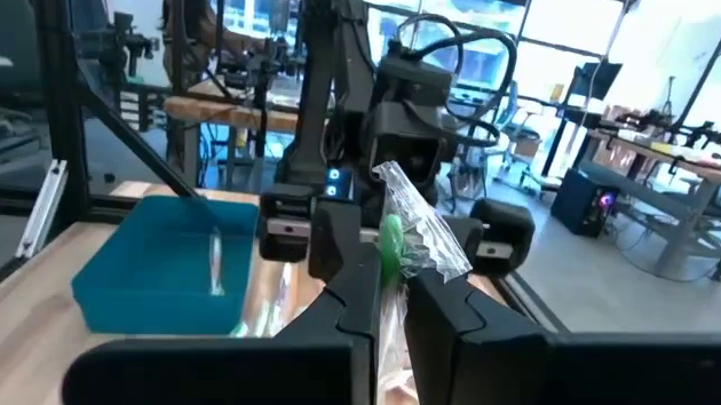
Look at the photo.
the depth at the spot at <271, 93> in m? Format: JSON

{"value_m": 1.73}

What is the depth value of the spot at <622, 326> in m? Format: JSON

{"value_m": 2.04}

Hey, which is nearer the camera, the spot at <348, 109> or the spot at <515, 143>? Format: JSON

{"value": "spot at <348, 109>"}

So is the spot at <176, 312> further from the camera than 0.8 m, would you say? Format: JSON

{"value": false}

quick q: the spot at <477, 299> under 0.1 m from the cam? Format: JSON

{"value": true}

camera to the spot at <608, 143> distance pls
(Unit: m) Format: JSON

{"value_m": 3.21}

